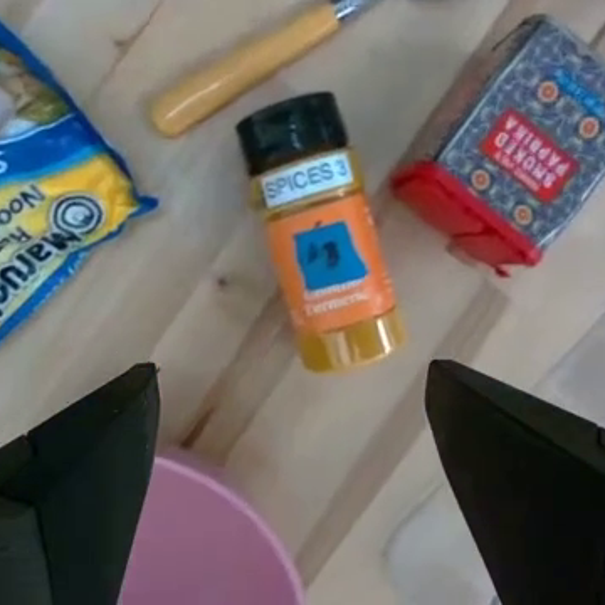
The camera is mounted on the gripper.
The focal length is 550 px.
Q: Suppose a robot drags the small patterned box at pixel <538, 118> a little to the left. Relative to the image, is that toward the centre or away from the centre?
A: toward the centre
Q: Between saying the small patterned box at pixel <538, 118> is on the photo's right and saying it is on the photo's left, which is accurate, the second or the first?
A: the first
